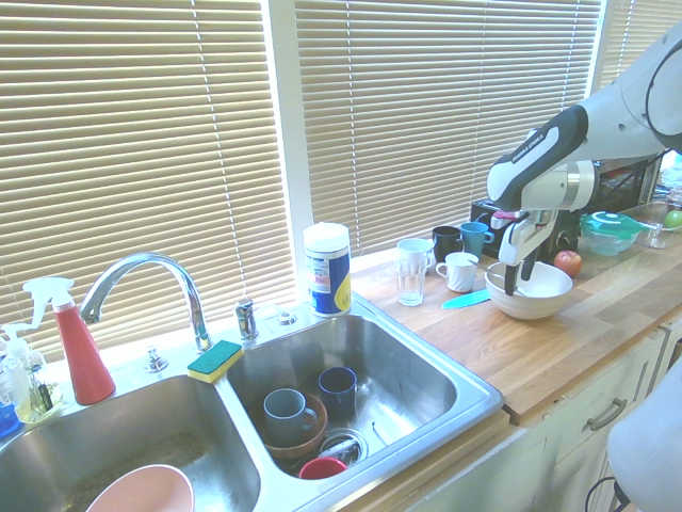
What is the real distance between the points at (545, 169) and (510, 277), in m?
0.329
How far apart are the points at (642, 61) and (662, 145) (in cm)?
10.3
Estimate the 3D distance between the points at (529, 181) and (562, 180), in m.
0.086
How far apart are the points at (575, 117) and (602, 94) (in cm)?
3.7
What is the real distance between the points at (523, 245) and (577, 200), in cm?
15.2
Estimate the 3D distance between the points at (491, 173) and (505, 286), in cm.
28.9
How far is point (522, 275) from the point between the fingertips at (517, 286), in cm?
4.1
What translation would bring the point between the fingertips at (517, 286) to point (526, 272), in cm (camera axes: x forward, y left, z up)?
1.4, -2.8, 3.1
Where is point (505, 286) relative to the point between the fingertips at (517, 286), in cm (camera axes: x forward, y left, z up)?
-3.8, 4.2, 0.3
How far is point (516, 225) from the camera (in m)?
0.791
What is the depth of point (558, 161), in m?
0.574
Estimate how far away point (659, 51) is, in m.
0.427
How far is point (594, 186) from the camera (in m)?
0.682
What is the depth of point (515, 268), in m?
0.850
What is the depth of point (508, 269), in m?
0.863
